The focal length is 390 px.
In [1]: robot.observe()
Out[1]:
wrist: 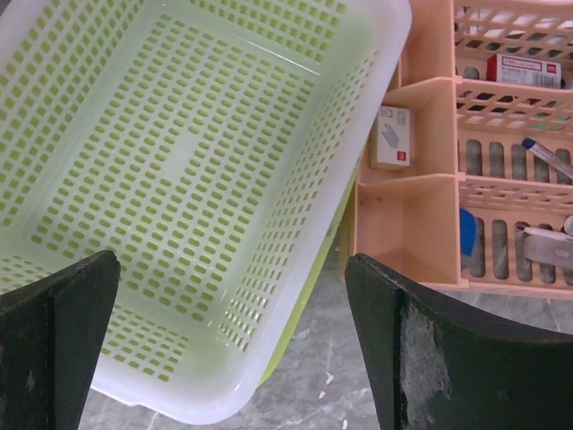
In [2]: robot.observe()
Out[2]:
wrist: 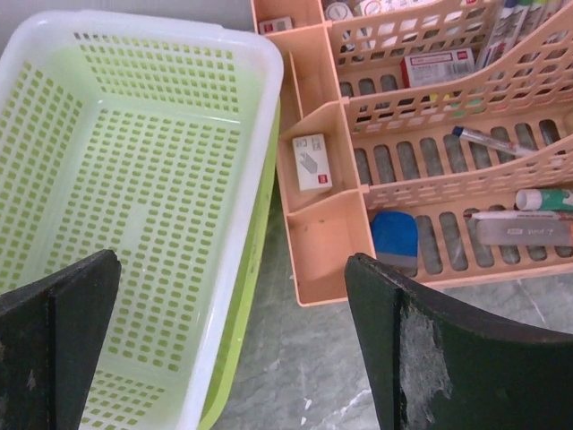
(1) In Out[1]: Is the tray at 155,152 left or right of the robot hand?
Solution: Left.
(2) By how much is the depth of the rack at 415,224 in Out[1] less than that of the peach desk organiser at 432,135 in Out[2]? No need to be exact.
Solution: 6 centimetres.
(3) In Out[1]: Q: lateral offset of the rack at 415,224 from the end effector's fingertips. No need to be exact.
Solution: 16 centimetres right.
